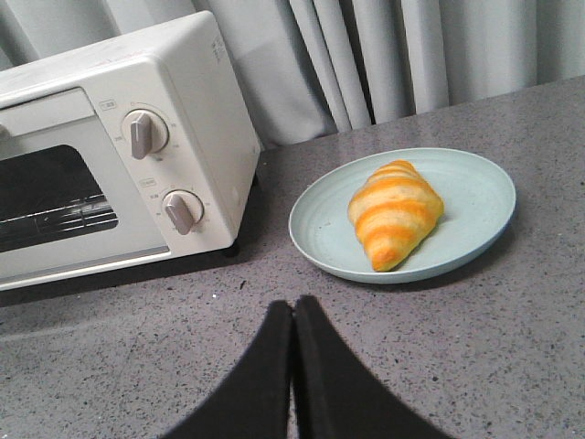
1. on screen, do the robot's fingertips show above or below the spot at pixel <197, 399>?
The robot's fingertips appear above the spot at pixel <197, 399> in the image.
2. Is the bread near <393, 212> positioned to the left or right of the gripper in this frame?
Easy: right.
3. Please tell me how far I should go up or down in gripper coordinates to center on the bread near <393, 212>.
In the end effector's frame, the vertical correction needed to align with the bread near <393, 212> is 2.4 in down.
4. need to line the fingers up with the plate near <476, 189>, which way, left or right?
Right.
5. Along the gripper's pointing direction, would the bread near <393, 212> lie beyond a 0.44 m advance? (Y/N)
N
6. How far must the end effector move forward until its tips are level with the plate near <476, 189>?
I'd say 11.7 in.
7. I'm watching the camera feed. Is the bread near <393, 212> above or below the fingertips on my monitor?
The bread near <393, 212> appears above the fingertips in the camera image.
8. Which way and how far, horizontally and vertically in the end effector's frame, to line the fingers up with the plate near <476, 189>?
You'd move 6.7 in to the right and 2.3 in down.
